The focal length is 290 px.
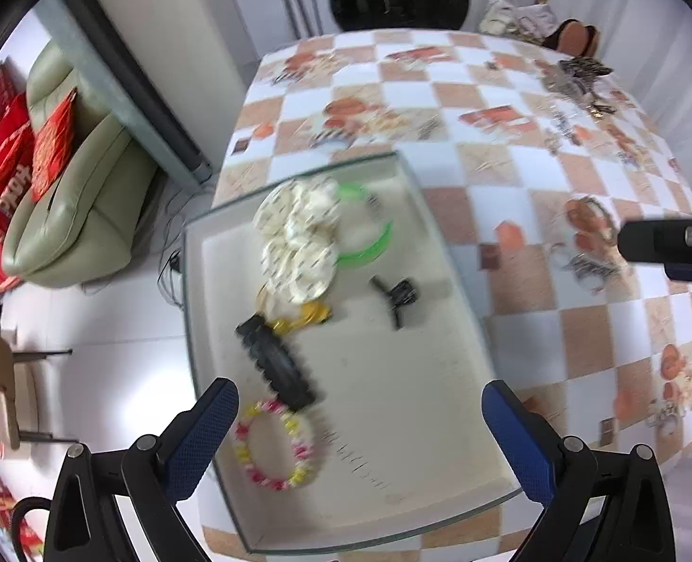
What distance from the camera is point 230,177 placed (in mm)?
301

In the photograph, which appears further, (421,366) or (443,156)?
(443,156)

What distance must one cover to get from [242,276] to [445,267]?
0.567 ft

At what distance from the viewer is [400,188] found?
0.859ft

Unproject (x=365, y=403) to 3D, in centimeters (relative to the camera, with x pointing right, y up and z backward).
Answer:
(1.4, -9.0, -20.0)

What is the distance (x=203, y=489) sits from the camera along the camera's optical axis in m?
0.19

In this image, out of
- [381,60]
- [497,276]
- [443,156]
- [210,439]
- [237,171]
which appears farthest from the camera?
[381,60]

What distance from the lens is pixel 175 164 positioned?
2.855 feet

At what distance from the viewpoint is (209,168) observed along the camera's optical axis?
40.86 inches

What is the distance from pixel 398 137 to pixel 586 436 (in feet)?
1.16

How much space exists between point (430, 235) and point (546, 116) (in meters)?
0.28

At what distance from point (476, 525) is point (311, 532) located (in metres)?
0.13

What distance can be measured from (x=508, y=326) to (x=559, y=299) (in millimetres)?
61

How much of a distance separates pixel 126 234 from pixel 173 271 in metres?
0.23

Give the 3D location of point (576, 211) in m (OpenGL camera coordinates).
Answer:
(0.243, 0.078, -0.233)

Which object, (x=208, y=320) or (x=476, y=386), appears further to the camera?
(x=208, y=320)

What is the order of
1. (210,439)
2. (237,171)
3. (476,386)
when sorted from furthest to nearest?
1. (237,171)
2. (476,386)
3. (210,439)

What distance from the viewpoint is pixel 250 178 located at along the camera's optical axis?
11.64 inches

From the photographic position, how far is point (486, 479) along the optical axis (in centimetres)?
16.8

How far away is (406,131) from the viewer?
0.955 ft

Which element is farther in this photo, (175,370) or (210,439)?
(175,370)

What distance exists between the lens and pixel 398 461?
0.599 feet

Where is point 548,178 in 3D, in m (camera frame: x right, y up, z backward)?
(0.220, 0.117, -0.250)
